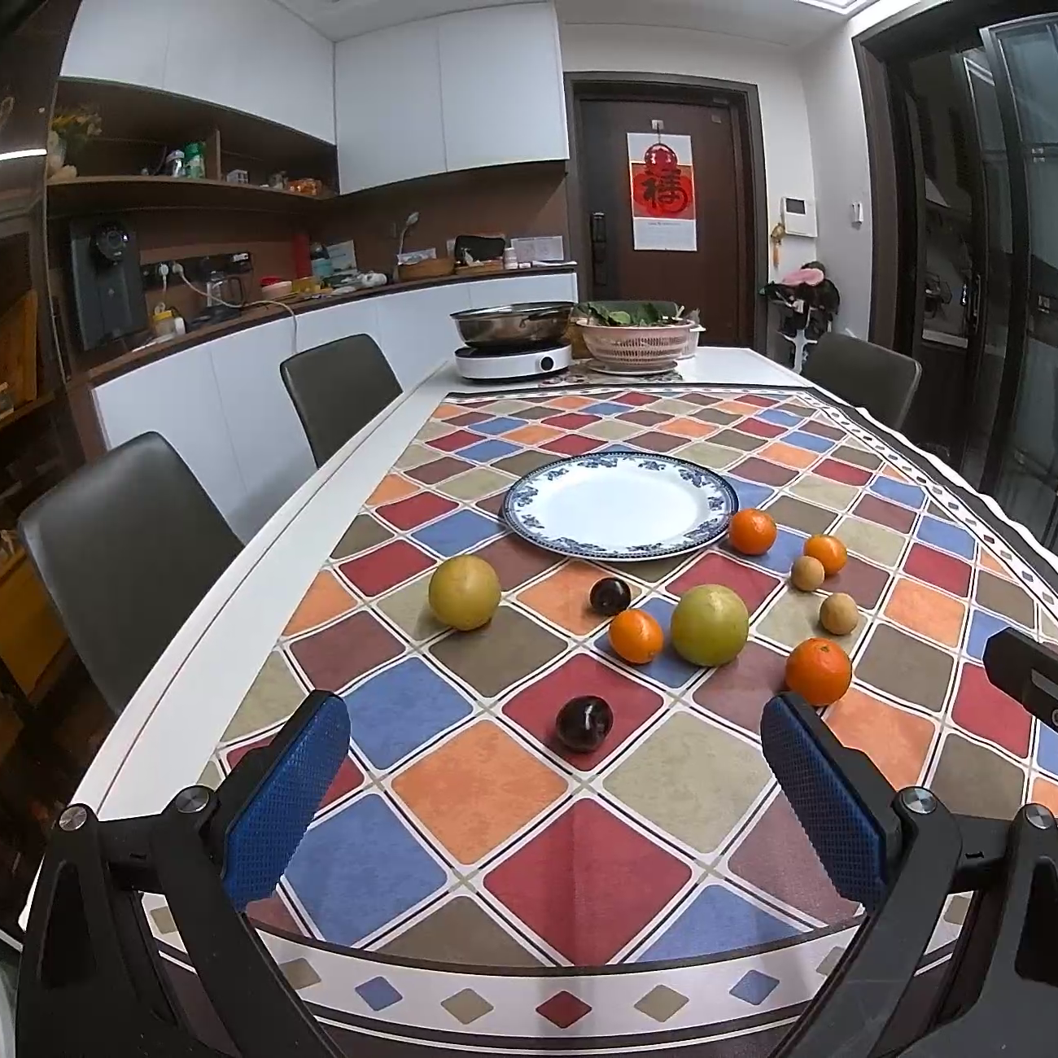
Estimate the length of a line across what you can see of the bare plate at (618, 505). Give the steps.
Real span: about 22.0 cm
Edge pixels: (500, 505), (740, 505)
Span in the image = 740 - 500 = 240 px
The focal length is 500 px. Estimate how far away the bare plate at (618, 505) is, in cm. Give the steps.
Distance from the camera = focal length * real span / span in the image = 500 * 22.0 / 240 = 45.8 cm
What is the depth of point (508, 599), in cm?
36.1
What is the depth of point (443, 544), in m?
0.432
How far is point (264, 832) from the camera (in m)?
0.065
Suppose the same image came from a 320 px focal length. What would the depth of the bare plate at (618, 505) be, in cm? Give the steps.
Distance from the camera = focal length * real span / span in the image = 320 * 22.0 / 240 = 29.3 cm
